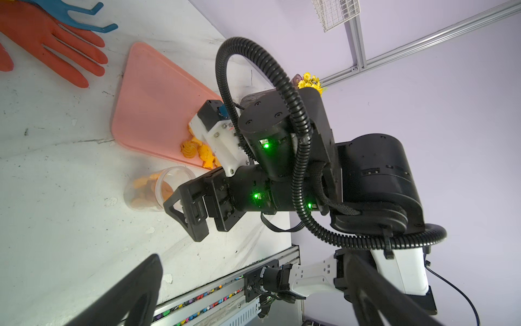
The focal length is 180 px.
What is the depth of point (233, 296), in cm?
49.9
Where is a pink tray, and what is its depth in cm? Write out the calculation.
Position in the image: (161, 97)
Edge pixels: (153, 155), (178, 66)
Span in pixels = √((178 - 153)² + (155 - 66)²) = 92 px
True span ≈ 21.8 cm
Depth = focal length · true span / span in pixels = 180 · 21.8 / 92 = 42.7 cm
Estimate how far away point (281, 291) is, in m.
0.536
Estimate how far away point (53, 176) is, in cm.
25.7
